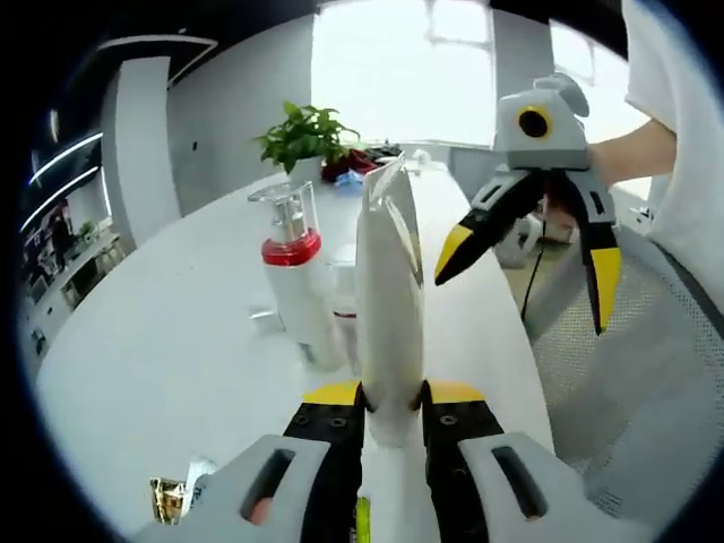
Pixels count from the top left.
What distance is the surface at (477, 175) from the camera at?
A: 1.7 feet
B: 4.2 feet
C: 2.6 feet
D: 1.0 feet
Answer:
B
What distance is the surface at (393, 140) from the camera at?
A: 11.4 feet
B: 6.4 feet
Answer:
B
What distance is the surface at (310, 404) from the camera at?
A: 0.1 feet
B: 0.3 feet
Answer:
B
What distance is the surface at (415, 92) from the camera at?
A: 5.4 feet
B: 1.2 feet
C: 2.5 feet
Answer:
A
